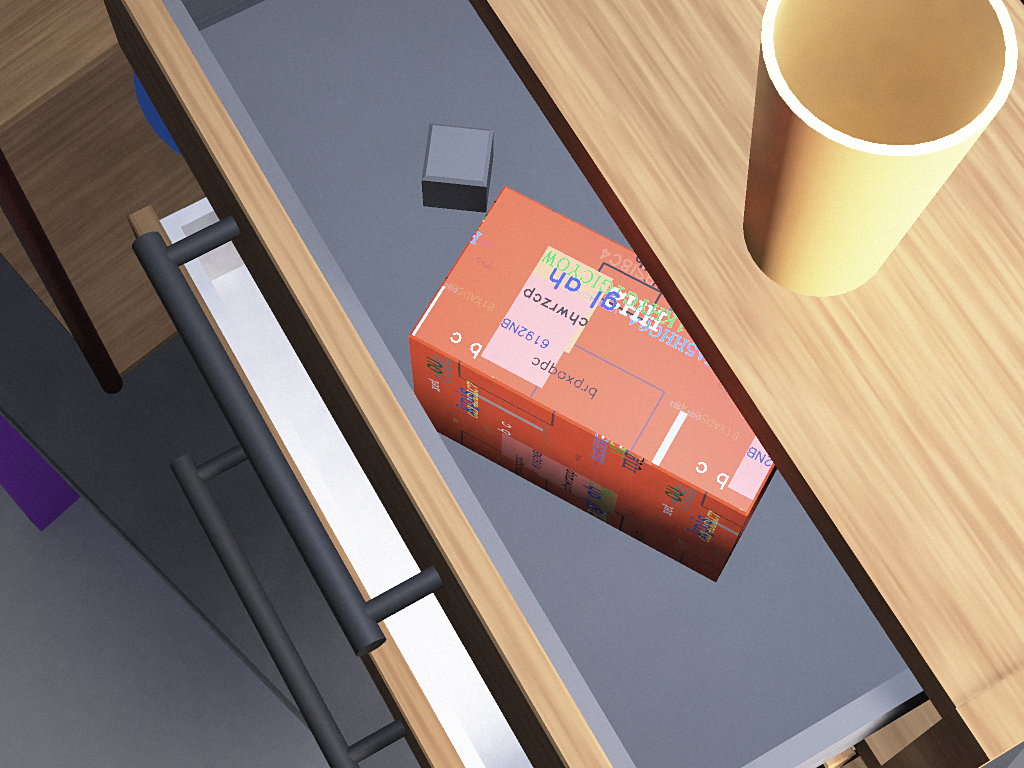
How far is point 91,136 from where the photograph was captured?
1164 mm

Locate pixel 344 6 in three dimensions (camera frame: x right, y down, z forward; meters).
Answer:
(-0.066, -0.149, 0.705)

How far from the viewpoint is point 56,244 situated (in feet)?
3.725

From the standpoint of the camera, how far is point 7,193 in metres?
0.855

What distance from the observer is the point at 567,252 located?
0.578 m

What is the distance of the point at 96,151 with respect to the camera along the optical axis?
45.66 inches

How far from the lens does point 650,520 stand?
600 mm

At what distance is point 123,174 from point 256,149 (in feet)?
1.884

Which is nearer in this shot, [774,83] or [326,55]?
[774,83]

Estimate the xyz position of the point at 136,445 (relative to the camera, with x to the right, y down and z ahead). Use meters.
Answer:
(-0.230, 0.038, 1.093)

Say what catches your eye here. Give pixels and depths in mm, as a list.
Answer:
- cup (873, 93): 525 mm
- box (587, 385): 561 mm

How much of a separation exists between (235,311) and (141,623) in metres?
1.065

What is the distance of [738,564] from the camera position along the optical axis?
62.4 cm

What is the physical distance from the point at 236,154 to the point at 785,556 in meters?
0.234

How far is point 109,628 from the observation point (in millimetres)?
1872

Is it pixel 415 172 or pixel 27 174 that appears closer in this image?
pixel 415 172

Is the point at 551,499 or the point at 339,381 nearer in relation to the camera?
the point at 339,381

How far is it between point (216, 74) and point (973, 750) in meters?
0.334
